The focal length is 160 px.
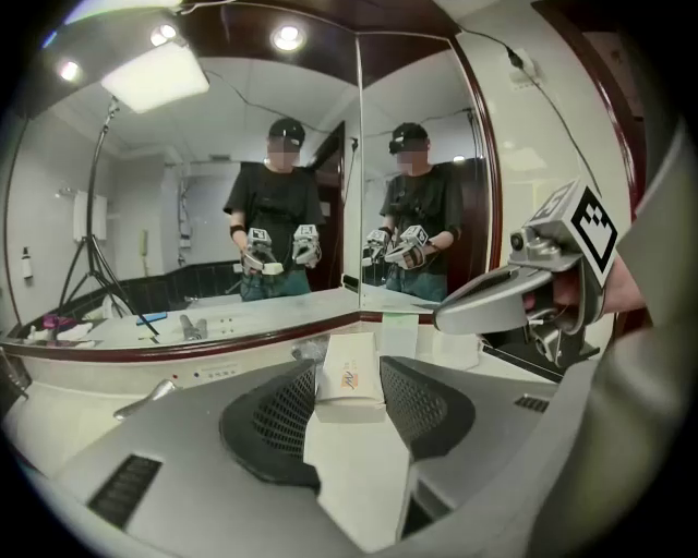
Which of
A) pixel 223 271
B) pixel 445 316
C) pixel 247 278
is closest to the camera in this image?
pixel 445 316

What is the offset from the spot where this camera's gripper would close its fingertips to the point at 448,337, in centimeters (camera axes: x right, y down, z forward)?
(26.0, 10.4, 26.4)

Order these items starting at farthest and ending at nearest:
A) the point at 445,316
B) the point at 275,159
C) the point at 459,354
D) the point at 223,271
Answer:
the point at 223,271 → the point at 275,159 → the point at 459,354 → the point at 445,316

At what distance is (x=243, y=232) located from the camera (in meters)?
0.731

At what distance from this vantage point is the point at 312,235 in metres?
0.681

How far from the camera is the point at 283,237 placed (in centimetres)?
85.8

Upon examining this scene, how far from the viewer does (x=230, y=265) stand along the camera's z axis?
1.983 meters

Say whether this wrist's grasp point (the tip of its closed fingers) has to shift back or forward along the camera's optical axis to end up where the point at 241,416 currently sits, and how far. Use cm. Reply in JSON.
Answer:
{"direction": "back", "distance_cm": 6.6}

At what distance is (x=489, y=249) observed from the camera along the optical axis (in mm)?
365

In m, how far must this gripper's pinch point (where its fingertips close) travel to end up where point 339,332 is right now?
0.321

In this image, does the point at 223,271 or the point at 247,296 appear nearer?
the point at 247,296

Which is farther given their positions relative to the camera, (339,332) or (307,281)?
(307,281)

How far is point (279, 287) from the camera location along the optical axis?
91.8 cm

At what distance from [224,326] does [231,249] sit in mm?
1761

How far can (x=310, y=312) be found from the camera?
2.513 feet

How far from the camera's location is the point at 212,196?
163.3 cm

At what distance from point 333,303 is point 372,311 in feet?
1.466

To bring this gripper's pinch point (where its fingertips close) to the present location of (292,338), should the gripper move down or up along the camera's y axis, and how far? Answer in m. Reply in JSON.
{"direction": "down", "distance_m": 0.087}

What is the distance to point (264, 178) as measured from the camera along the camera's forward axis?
0.732 metres

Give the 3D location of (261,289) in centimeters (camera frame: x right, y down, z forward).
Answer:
(-48.1, 7.0, 87.4)

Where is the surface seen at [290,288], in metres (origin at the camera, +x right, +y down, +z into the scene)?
(-0.328, 0.066, 0.948)

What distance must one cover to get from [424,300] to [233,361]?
2.897 ft

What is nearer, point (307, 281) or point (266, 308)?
point (266, 308)

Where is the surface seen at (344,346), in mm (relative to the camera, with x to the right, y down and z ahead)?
(-1, 53, 121)

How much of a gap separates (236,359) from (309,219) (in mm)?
759

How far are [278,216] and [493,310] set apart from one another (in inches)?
36.93

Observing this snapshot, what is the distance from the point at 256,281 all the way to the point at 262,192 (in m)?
0.484
